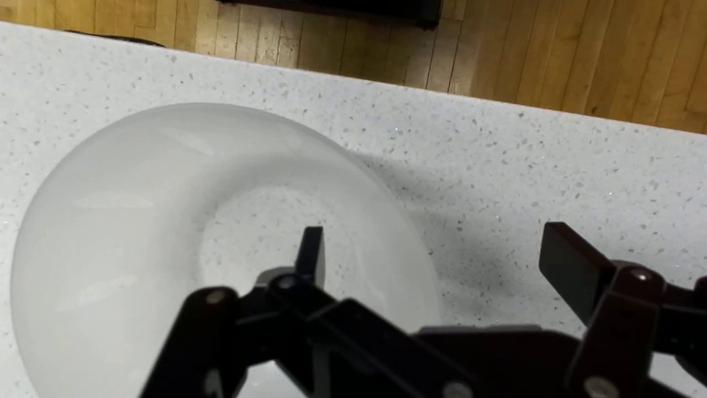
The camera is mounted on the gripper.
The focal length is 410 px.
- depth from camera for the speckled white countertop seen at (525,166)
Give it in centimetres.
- 25.1 centimetres
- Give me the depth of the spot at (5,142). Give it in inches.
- 10.6 inches
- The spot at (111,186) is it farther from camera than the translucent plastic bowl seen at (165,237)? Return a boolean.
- false
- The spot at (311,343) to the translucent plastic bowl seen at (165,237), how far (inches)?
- 6.9 inches
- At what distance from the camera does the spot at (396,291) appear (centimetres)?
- 24.2 centimetres
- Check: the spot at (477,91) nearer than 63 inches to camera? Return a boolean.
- true
